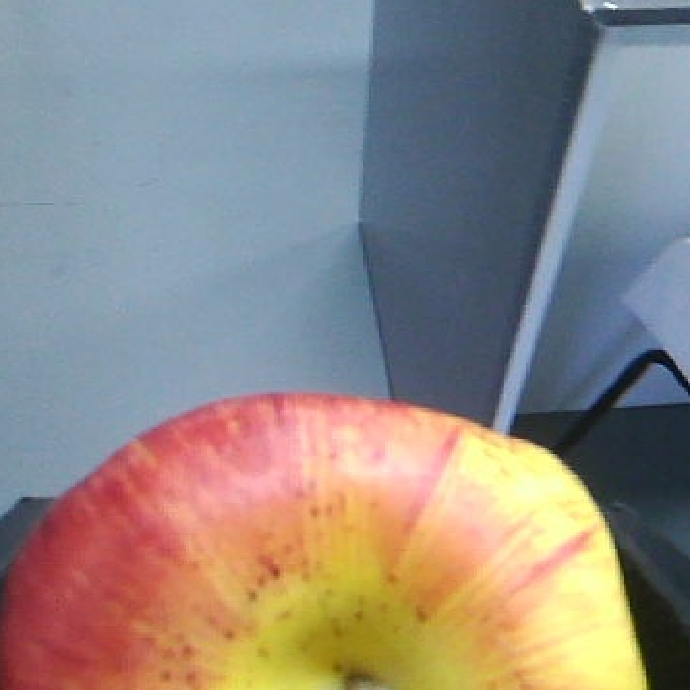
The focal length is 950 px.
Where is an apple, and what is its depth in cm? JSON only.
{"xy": [308, 609], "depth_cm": 9.1}
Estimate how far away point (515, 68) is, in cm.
80.1
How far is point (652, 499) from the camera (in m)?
1.462
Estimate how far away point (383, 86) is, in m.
1.433
